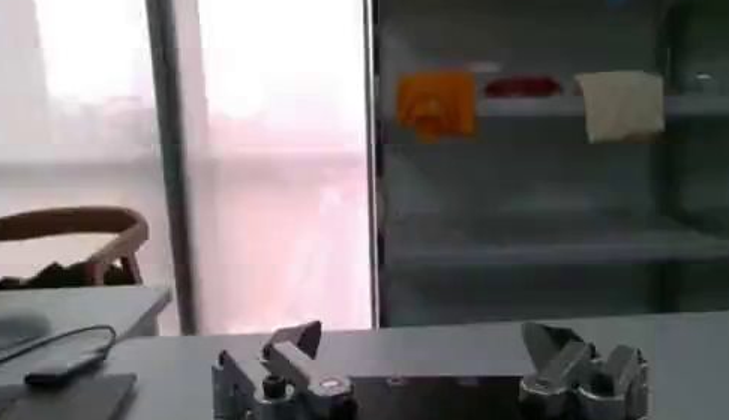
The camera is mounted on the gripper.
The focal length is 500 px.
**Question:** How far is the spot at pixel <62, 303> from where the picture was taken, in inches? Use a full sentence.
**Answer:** From the viewpoint of this photo, the spot at pixel <62, 303> is 30.7 inches away.

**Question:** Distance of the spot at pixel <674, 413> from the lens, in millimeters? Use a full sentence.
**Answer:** The distance between the lens and the spot at pixel <674, 413> is 445 millimeters.

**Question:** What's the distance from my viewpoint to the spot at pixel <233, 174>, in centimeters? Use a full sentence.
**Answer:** The spot at pixel <233, 174> lies at roughly 175.9 centimeters from the camera.

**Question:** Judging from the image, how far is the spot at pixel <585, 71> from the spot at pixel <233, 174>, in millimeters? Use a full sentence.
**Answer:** The spot at pixel <585, 71> and the spot at pixel <233, 174> are 1214 millimeters apart.

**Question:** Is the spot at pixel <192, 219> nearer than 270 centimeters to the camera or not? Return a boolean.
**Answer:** True

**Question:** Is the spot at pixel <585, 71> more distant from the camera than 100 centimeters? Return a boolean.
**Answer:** True

